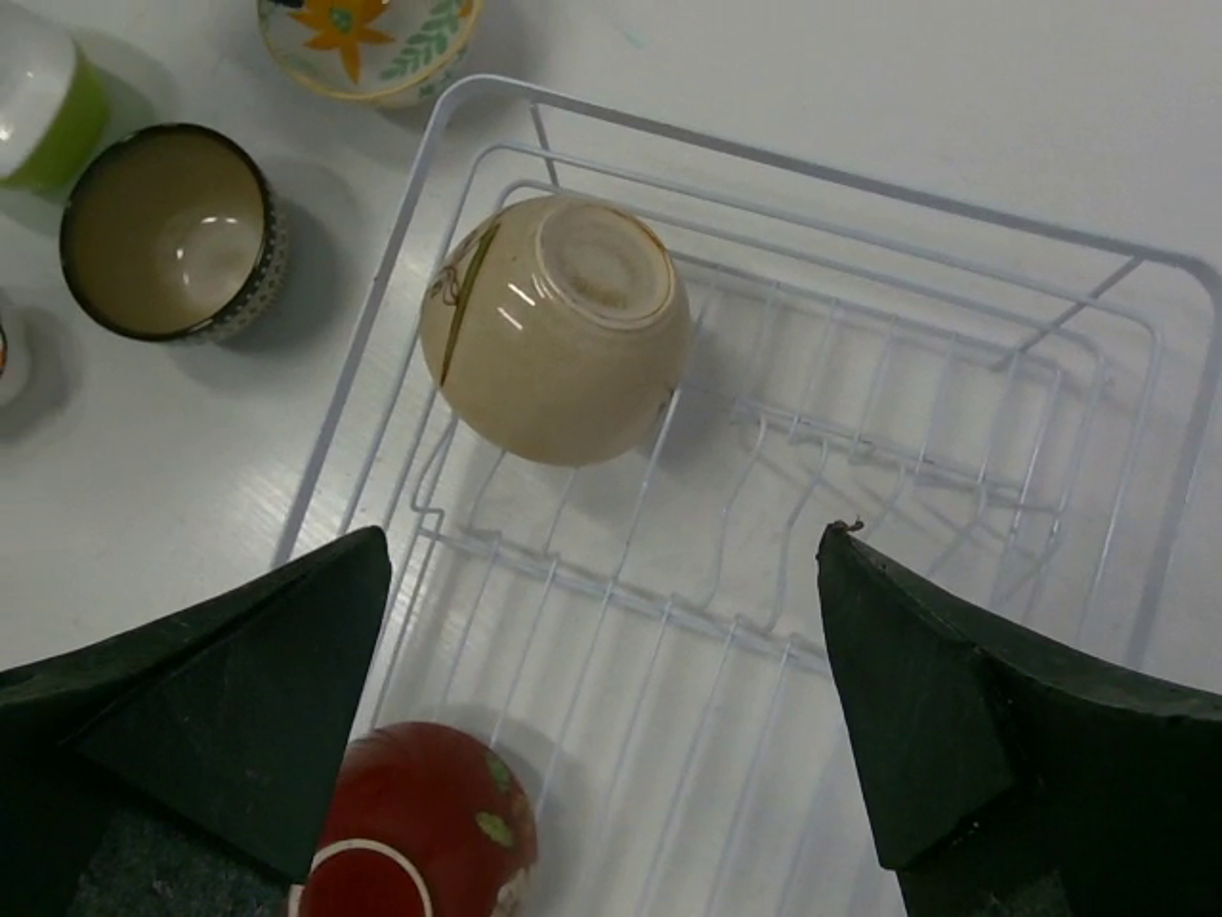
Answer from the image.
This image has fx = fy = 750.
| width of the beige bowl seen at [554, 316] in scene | 10.3cm |
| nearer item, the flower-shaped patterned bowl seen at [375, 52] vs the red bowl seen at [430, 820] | the red bowl |
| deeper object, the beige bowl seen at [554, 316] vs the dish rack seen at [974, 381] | the dish rack |
